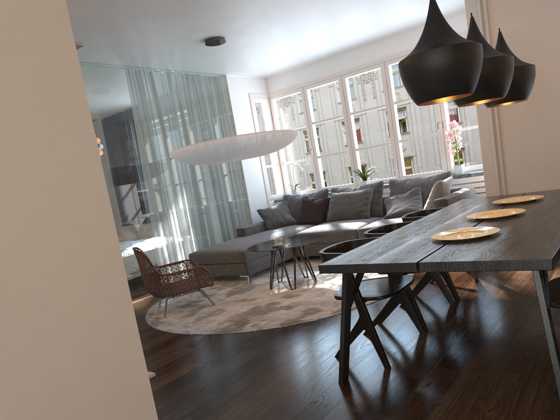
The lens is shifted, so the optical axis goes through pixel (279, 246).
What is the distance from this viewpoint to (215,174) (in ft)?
22.7

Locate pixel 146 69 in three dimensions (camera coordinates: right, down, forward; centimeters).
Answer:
(-167, -222, 607)

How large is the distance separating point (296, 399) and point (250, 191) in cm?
525

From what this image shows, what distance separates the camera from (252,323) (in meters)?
4.04

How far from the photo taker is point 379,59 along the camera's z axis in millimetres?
6719

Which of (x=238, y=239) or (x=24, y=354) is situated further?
(x=238, y=239)

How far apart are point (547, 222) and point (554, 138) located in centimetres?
276

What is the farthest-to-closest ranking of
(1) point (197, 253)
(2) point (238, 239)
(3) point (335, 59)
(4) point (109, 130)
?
(3) point (335, 59)
(2) point (238, 239)
(1) point (197, 253)
(4) point (109, 130)

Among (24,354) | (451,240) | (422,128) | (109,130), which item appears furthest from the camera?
(422,128)

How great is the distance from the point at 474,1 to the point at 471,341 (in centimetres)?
385

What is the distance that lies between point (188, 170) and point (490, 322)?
178 inches

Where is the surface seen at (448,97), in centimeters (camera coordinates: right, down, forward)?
(92, -81, 264)

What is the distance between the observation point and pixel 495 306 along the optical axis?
136 inches

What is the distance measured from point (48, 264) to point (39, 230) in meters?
0.06

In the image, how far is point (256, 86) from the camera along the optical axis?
7.74m

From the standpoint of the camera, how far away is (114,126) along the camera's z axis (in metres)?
5.67

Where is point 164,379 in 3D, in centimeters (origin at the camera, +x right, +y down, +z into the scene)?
(-76, 87, 317)

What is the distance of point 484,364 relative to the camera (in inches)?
102

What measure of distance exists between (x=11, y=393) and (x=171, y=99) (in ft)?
19.9

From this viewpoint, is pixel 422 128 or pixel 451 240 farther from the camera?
pixel 422 128

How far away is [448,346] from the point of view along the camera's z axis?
2.90 metres

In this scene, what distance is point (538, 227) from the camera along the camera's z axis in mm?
2541

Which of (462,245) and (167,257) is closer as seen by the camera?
(462,245)
